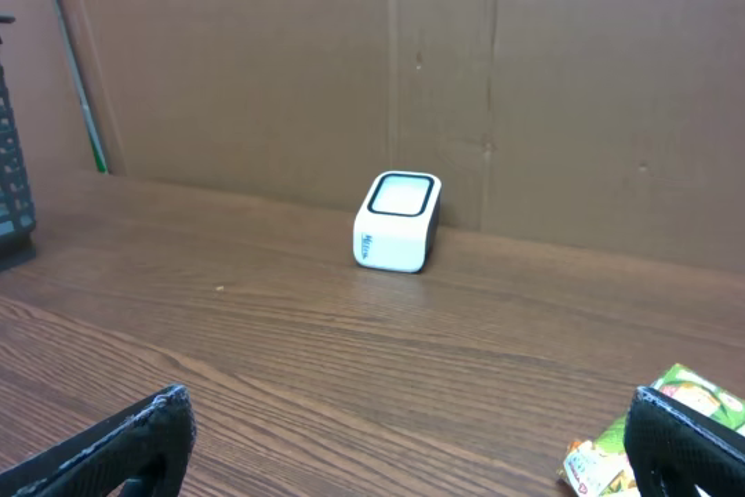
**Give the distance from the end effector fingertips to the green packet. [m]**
0.211

